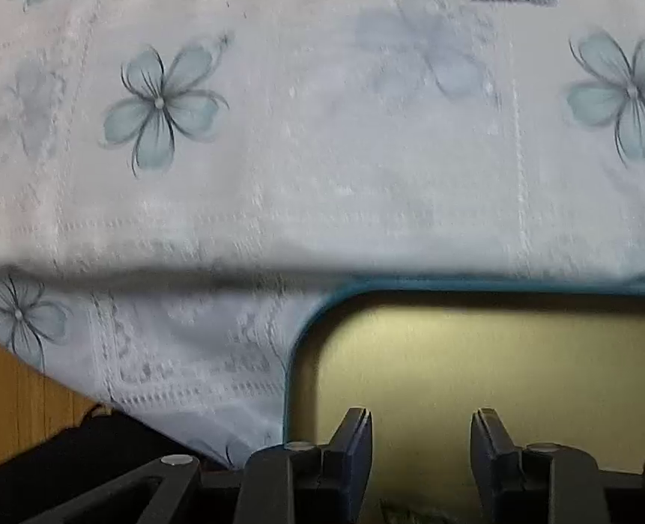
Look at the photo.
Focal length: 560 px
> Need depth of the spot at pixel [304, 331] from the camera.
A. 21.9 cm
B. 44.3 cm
A
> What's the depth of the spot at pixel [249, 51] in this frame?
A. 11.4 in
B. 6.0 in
A
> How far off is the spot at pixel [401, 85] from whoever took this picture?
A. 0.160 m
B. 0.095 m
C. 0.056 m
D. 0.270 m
D
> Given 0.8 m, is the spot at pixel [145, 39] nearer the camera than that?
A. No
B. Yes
B
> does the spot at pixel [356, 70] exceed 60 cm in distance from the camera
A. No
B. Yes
A
